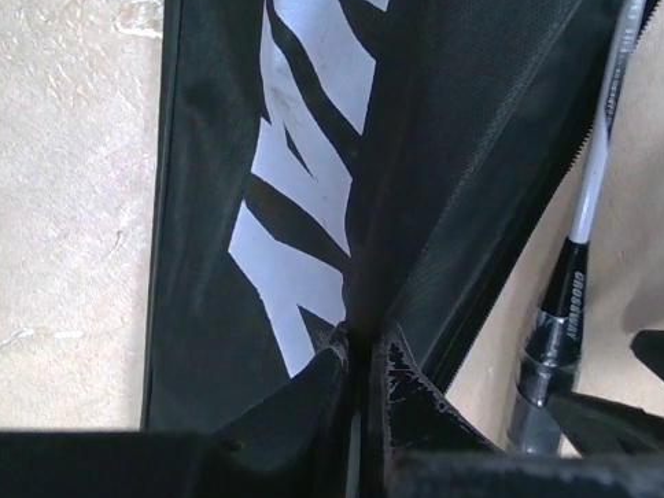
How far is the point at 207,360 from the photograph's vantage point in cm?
23.3

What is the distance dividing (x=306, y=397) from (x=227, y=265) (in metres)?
0.125

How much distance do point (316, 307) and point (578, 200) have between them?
0.355 ft

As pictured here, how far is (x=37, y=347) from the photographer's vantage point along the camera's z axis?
23.0cm

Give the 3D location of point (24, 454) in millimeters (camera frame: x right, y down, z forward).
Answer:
(-17, 11, 35)

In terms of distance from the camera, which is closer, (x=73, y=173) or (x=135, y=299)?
(x=73, y=173)

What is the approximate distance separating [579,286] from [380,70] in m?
0.120

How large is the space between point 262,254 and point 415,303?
62mm

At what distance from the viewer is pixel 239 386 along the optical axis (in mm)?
238

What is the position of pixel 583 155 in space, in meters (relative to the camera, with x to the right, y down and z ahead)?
(0.094, -0.035, 0.209)

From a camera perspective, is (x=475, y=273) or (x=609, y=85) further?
(x=475, y=273)

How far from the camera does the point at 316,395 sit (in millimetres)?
97

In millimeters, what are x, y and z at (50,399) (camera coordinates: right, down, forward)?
(-107, 58, 240)

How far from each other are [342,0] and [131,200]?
0.096 meters

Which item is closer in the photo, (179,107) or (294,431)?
(294,431)

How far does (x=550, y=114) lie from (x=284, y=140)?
0.094 metres

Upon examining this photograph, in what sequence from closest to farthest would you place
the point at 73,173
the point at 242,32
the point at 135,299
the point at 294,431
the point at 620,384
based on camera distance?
the point at 294,431 → the point at 242,32 → the point at 73,173 → the point at 135,299 → the point at 620,384

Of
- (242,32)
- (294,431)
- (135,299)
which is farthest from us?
(135,299)

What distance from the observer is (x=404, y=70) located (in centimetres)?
17.8

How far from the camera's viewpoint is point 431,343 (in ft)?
0.787

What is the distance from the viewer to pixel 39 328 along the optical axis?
226 mm

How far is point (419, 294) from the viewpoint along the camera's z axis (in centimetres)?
22.8

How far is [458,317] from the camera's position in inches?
9.31
